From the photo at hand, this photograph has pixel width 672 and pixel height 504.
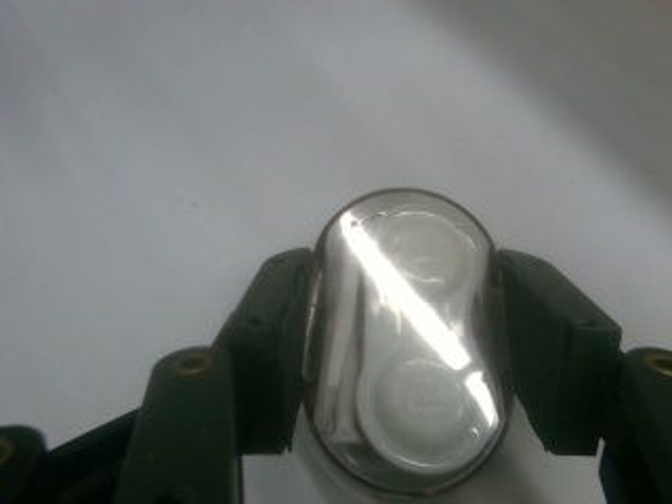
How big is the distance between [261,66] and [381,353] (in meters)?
0.109

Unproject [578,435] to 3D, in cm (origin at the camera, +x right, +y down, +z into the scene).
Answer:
(3.7, 2.8, 6.7)

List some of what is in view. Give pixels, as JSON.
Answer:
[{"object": "clear case", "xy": [402, 343]}]

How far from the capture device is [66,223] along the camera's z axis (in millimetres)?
125

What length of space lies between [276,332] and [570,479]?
0.072 metres

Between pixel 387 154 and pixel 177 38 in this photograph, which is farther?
pixel 177 38

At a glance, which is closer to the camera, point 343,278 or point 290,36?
point 343,278

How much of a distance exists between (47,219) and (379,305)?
0.322 ft

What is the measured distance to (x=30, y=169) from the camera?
5.27 inches

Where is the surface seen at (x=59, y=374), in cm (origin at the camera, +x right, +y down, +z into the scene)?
(-6.3, 2.8, 10.8)

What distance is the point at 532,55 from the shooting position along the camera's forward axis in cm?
14.5

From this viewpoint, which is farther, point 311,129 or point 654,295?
point 311,129

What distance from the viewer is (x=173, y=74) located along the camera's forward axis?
14.8 cm

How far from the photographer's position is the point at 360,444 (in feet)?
0.240

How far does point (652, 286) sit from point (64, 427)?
0.467 feet

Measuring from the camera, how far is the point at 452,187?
0.408 feet

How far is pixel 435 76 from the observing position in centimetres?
14.3

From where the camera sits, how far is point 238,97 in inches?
5.60
